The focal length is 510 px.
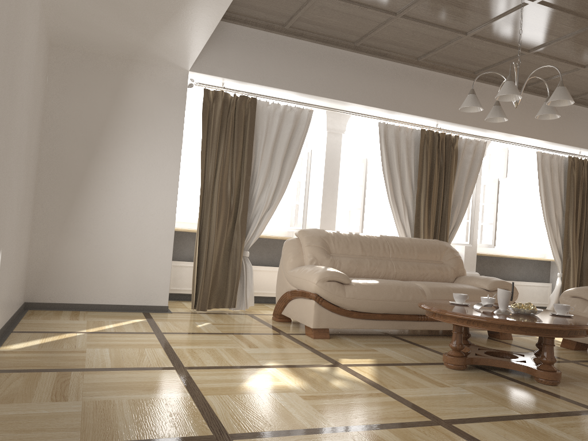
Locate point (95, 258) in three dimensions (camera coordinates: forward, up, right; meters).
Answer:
(4.55, -0.34, -1.77)

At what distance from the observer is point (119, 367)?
2763 mm

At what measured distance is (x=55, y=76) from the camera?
4.44 metres

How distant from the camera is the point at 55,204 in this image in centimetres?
443

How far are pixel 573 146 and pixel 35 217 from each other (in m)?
6.44

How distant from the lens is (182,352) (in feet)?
10.5

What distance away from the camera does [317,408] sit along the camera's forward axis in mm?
2332

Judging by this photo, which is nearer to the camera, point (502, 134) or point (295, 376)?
point (295, 376)

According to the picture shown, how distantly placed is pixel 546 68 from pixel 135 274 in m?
4.90

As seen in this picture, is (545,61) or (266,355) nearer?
(266,355)

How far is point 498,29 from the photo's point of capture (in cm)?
480

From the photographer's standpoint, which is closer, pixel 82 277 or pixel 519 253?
pixel 82 277

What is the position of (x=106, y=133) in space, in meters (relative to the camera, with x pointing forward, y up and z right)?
(4.59, 0.78, -1.69)

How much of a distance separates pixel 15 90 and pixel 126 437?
212 centimetres

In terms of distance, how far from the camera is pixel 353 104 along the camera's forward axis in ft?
18.3

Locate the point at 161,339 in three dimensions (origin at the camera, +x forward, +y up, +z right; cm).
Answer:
(357, -83, -93)

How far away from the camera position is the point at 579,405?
2.72 metres

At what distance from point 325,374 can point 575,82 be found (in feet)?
16.7

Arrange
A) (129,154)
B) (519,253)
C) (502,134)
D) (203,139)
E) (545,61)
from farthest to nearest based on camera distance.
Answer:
(519,253), (502,134), (545,61), (203,139), (129,154)

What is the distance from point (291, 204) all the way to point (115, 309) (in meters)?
2.42

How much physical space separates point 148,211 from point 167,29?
1640mm

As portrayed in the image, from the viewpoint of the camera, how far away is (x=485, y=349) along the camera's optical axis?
3.71 m

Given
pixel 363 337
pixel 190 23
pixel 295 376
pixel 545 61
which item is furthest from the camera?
pixel 545 61
